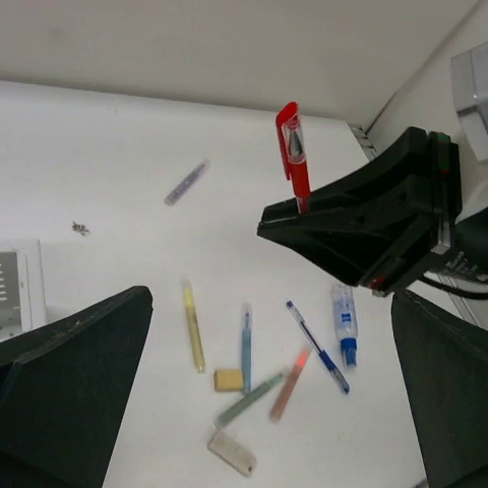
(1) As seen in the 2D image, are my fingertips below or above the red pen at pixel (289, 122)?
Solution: below
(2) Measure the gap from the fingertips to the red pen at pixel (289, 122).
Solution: 96 millimeters
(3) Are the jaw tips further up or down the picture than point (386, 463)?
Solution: up
